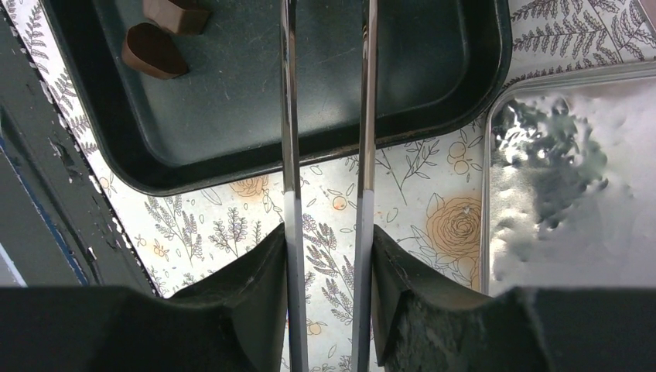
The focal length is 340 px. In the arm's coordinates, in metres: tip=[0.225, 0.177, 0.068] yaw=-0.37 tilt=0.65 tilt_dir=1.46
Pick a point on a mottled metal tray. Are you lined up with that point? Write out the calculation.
Mottled metal tray: pixel (570, 181)
Going straight down, the gripper lands at: (351, 193)
Gap right in the picture ≈ 0.123 m
Gap up in the picture ≈ 0.013 m
Picture right, in the arm's axes = (cos(yaw), sin(yaw)) = (cos(-0.37), sin(-0.37)) = (0.932, -0.362)
Picture up, in the arm's axes = (-sin(yaw), cos(yaw)) = (0.362, 0.932)
Move = gap right × picture right + gap up × picture up = 0.123 × (0.932, -0.362) + 0.013 × (0.362, 0.932) = (0.119, -0.032) m
Goal = tip + move = (0.225, 0.177) + (0.119, -0.032) = (0.344, 0.145) m
Length of the move = √(0.119² + (-0.032)²) = 0.123 m
Lined up (within 0.02 m)? 0.123 ≥ 0.02, so no
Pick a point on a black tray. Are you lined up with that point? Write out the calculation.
Black tray: pixel (187, 128)
Going straight down, the gripper lands at: (351, 193)
Gap right in the picture ≈ -0.109 m
Gap up in the picture ≈ 0.040 m
Picture right, in the arm's axes = (cos(yaw), sin(yaw)) = (cos(-0.37), sin(-0.37)) = (0.932, -0.362)
Picture up, in the arm's axes = (-sin(yaw), cos(yaw)) = (0.362, 0.932)
Move = gap right × picture right + gap up × picture up = -0.109 × (0.932, -0.362) + 0.040 × (0.362, 0.932) = (-0.087, 0.077) m
Goal = tip + move = (0.225, 0.177) + (-0.087, 0.077) = (0.138, 0.254) m
Length of the move = √((-0.087)² + 0.077²) = 0.116 m
Lined up (within 0.02 m)? 0.116 ≥ 0.02, so no
